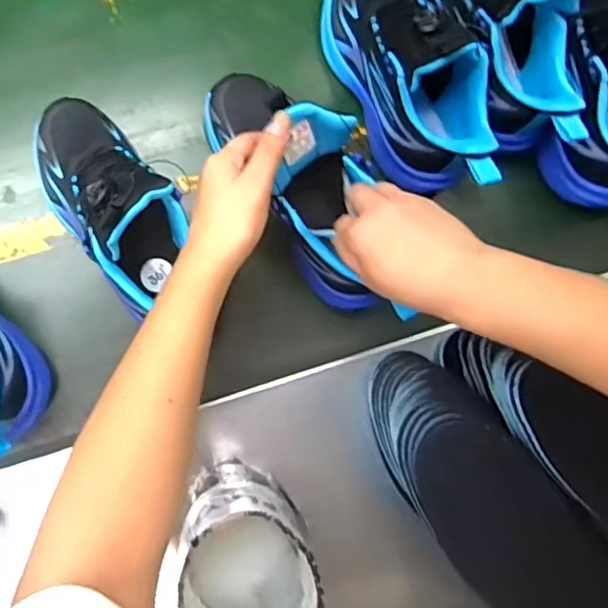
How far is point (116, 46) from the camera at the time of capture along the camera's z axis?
49.4 centimetres

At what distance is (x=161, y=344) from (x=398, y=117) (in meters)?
0.284

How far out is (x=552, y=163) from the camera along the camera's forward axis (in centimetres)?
55.2

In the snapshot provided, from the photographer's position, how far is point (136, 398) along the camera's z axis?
31.6 centimetres

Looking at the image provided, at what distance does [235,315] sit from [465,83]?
282mm

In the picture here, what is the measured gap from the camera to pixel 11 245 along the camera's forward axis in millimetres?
469

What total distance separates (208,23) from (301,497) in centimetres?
46.3

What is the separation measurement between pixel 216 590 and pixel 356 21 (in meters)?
0.454

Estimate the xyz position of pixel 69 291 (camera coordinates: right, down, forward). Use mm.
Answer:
(-278, -14, 645)

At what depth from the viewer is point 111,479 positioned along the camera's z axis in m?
0.299

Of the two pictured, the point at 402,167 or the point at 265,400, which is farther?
the point at 265,400

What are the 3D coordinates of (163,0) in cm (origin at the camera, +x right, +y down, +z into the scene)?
(-13.8, -30.2, 50.3)

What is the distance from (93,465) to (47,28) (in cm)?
42.2

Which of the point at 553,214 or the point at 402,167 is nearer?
the point at 402,167

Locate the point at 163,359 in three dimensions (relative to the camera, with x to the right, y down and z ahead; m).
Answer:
(-0.081, 0.030, 0.327)

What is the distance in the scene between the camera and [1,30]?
1.570ft

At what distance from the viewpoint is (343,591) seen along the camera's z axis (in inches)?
22.67

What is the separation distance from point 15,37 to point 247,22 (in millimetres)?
237

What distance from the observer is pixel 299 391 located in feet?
1.929

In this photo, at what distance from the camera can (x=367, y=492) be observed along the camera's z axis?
1.901 feet
